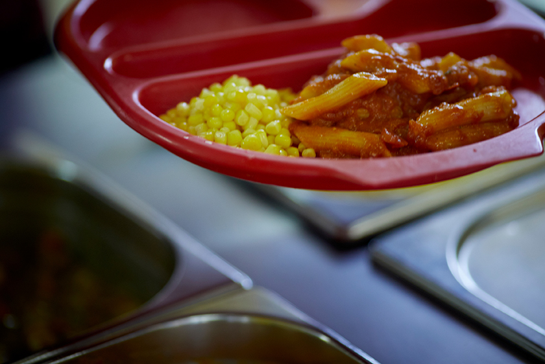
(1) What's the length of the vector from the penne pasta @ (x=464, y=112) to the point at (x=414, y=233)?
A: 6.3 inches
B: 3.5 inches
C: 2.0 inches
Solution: A: 6.3 inches
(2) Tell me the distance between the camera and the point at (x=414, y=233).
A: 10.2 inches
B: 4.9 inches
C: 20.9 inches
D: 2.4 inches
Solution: C: 20.9 inches
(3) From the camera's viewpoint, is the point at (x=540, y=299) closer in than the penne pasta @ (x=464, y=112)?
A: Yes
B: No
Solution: B: No
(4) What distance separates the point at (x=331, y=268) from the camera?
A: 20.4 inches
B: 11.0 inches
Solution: A: 20.4 inches
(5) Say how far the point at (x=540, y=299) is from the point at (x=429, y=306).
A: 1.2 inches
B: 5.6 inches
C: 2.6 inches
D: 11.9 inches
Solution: C: 2.6 inches
